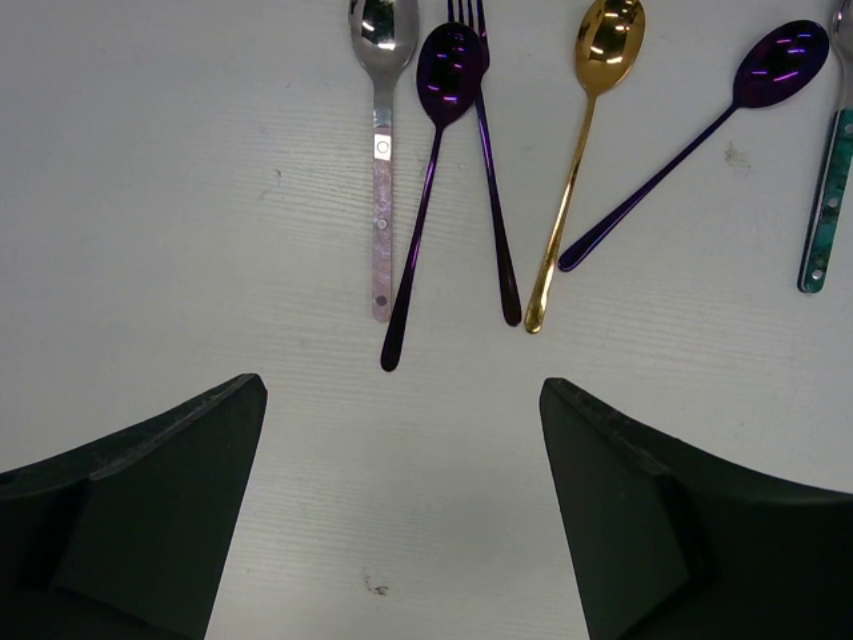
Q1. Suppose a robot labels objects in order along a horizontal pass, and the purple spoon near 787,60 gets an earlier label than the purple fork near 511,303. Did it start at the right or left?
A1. right

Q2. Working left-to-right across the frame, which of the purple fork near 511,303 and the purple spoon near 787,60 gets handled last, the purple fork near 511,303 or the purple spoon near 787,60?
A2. the purple spoon

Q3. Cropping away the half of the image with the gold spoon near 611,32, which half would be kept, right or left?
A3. left

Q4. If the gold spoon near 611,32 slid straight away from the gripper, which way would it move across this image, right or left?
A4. right

